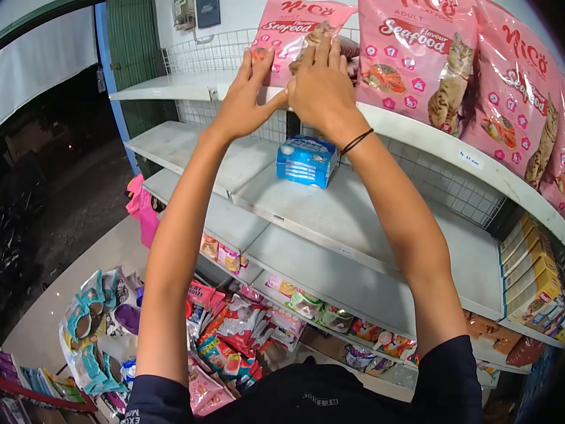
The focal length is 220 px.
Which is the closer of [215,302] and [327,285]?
[327,285]

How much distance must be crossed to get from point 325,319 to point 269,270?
0.366m

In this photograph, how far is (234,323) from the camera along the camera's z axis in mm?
1107

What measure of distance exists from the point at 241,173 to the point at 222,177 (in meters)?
0.062

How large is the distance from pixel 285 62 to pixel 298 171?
347mm

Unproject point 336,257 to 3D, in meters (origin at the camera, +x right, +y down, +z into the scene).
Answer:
(0.199, 0.165, 0.773)

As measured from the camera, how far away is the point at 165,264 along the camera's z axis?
261 millimetres

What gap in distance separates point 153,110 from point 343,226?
127.4 centimetres

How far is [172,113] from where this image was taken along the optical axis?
3.717 feet

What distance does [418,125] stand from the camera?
0.243 metres

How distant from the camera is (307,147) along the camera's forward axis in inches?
23.96

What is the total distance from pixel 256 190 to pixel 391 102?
45.4cm

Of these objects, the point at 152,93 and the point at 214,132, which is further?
the point at 152,93

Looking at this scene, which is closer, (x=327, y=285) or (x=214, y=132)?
(x=214, y=132)

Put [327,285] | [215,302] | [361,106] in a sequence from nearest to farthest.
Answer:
[361,106]
[327,285]
[215,302]

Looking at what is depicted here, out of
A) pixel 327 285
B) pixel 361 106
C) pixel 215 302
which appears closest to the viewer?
pixel 361 106

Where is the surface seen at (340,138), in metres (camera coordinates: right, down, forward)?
(0.068, -0.084, 0.235)

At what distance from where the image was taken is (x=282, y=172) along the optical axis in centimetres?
64.3

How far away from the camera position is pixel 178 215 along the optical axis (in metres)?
0.277

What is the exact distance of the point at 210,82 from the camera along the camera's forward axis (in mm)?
860

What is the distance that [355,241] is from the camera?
491 mm

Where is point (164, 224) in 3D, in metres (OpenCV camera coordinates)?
(-0.166, 0.018, 0.276)

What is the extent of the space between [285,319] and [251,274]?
0.400 m
